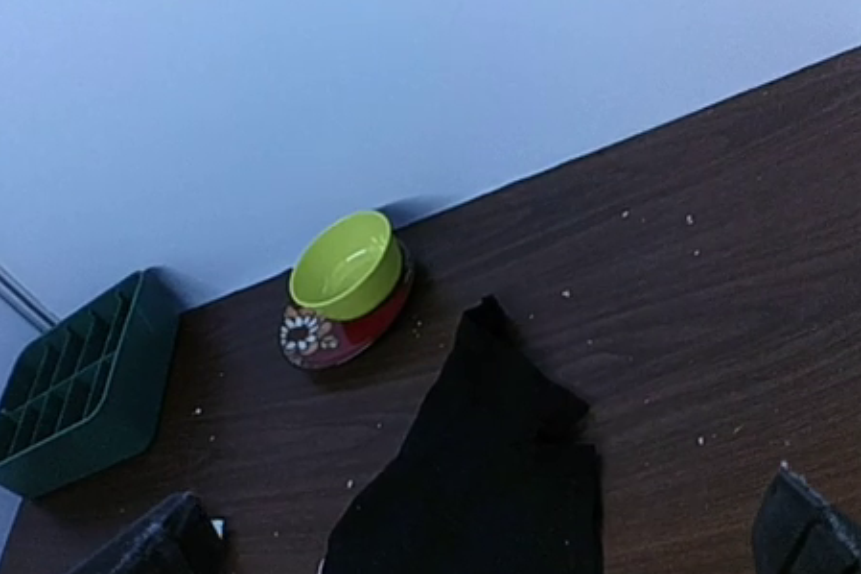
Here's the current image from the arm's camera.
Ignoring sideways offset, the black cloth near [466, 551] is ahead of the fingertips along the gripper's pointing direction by 18.6cm.
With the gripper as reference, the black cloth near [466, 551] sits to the left.
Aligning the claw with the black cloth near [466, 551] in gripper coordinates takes 1.1cm to the left and 27.2cm down.
